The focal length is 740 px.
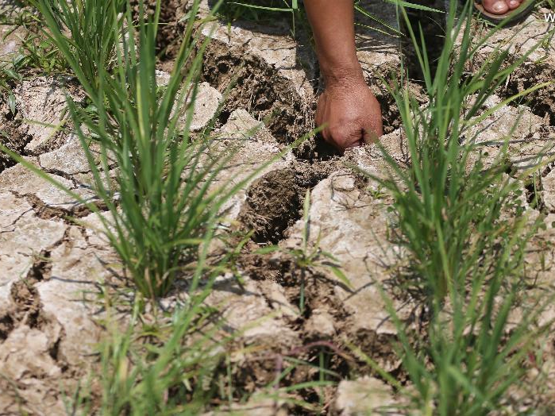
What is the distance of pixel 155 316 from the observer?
66.2 inches

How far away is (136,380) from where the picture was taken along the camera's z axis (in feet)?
5.19

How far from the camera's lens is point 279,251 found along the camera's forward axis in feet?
6.20

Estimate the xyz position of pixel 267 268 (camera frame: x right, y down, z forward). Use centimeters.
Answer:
(-3, 15, 188)

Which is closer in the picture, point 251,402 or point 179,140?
point 251,402

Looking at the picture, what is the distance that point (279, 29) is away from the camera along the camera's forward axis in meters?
2.58

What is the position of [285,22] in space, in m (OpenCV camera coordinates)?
(0.03, -0.65, 2.61)

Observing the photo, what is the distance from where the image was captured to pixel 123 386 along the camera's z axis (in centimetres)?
149

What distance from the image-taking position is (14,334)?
1.71m

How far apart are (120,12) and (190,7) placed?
0.83ft

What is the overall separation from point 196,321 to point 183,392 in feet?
0.67

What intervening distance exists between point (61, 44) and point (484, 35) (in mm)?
1386

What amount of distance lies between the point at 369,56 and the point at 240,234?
0.89 meters

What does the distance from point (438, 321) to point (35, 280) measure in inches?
38.5

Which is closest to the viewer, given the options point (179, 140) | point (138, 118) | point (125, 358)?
point (125, 358)

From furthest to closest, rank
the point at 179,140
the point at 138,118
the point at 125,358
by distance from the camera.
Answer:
the point at 179,140 > the point at 138,118 > the point at 125,358

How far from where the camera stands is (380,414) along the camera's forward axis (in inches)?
60.3

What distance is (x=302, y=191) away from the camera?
2.12 meters

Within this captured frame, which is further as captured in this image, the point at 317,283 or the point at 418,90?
the point at 418,90

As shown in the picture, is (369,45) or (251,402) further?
(369,45)

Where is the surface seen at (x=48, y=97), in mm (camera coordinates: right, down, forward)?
(-722, -349, 2371)

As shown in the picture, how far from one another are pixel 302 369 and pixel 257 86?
1.10 m

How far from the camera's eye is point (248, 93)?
2.44 metres
